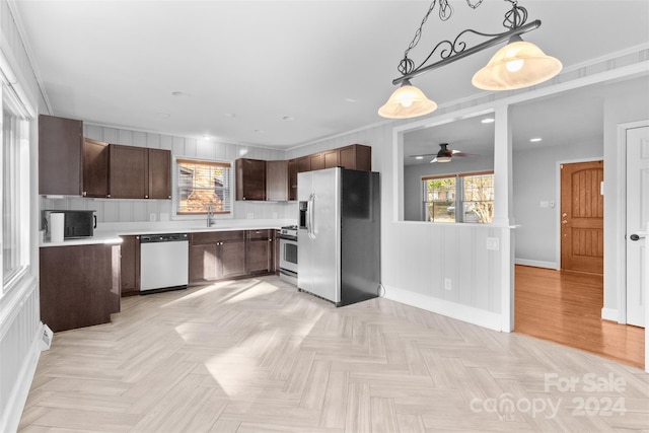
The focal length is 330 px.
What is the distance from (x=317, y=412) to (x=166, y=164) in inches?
176

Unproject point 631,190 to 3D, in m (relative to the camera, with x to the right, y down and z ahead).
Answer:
(3.15, -0.27, 3.38)

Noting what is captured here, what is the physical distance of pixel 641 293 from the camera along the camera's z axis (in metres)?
3.35

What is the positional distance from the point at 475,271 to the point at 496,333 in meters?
0.64

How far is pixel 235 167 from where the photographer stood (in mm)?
6066

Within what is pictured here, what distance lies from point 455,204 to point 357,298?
16.5 feet

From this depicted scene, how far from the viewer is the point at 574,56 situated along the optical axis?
268 centimetres

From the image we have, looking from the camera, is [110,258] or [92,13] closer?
[92,13]

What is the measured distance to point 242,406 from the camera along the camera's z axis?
6.74 feet

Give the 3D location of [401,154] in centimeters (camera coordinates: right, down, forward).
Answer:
(105, -85, 452)

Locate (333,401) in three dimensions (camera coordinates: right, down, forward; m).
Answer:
(0.06, 1.18, 2.11)

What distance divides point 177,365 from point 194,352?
0.78 feet

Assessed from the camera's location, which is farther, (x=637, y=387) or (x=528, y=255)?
(x=528, y=255)

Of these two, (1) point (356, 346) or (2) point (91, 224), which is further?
(2) point (91, 224)

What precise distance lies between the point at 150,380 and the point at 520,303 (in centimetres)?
425

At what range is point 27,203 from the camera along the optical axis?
8.59 ft

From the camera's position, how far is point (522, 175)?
6.89 meters

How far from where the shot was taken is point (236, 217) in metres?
6.09

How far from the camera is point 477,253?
355cm

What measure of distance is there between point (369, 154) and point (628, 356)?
11.3 feet

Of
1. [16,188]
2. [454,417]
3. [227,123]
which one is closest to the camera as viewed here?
[454,417]

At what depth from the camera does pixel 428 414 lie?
197 centimetres

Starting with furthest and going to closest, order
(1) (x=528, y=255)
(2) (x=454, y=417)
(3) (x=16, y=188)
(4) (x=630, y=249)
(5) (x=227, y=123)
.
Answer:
(1) (x=528, y=255) → (5) (x=227, y=123) → (4) (x=630, y=249) → (3) (x=16, y=188) → (2) (x=454, y=417)
